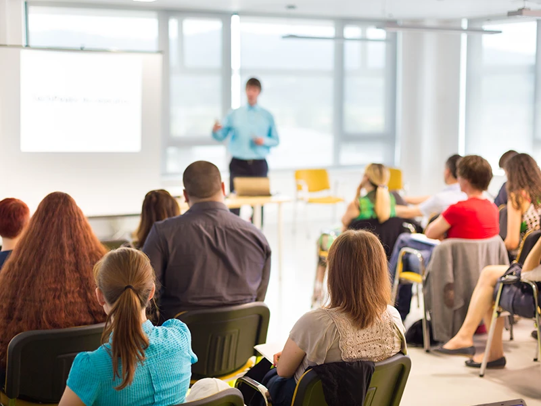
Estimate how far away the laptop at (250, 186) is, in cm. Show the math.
Edges: (233, 186), (269, 186)
Physical size ≈ 31.8 cm
Apparent size = 269 − 233 = 36 px
Focal length ≈ 660 px
Distance = focal length × physical size ÷ apparent size = 660 × 31.8 ÷ 36 = 583.0 cm
